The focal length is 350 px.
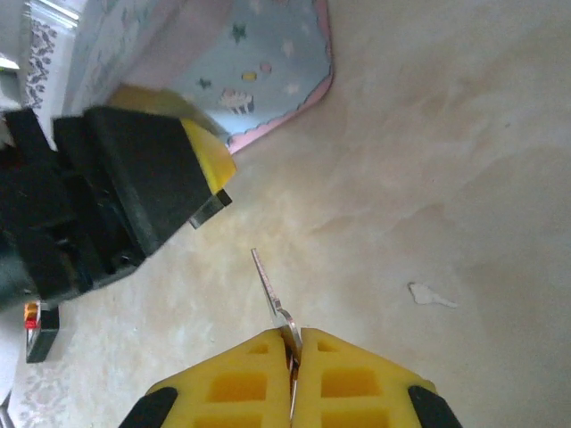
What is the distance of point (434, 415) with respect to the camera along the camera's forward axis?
0.056 m

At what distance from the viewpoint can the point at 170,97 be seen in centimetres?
15.6

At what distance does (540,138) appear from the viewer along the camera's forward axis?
10.0 centimetres

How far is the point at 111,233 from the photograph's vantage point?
13.3 centimetres

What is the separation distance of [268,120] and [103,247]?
0.326ft

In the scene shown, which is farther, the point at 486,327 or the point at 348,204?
the point at 348,204

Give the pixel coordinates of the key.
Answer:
[272, 294]

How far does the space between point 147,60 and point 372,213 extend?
0.109 metres

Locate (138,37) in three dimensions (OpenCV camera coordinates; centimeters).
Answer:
(-6.2, -7.6, 14.6)

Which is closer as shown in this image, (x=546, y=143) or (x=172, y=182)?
(x=546, y=143)

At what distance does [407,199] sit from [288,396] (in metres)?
0.087

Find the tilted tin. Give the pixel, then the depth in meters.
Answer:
(259,71), 0.150 meters

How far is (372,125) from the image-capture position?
14.3 centimetres

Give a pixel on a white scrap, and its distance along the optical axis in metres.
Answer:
[432,295], 0.114 metres

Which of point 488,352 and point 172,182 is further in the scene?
point 172,182

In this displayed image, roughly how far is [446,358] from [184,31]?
0.471ft

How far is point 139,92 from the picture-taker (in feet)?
0.504

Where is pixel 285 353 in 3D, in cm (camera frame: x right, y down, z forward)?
(0.0, 3.0, 7.7)

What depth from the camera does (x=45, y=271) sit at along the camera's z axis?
10.2 centimetres

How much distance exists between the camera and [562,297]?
9.0cm
